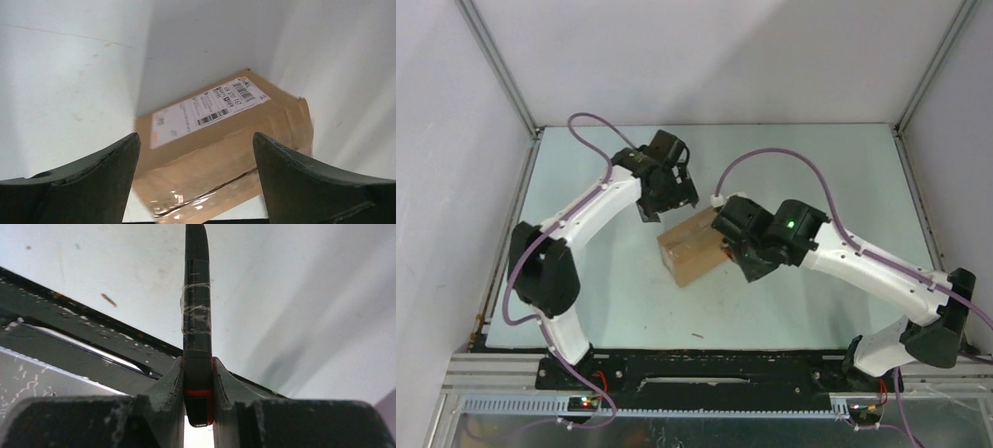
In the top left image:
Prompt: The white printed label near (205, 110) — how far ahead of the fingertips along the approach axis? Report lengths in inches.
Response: 2.5 in.

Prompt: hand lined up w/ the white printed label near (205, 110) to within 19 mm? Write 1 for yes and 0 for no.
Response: 0

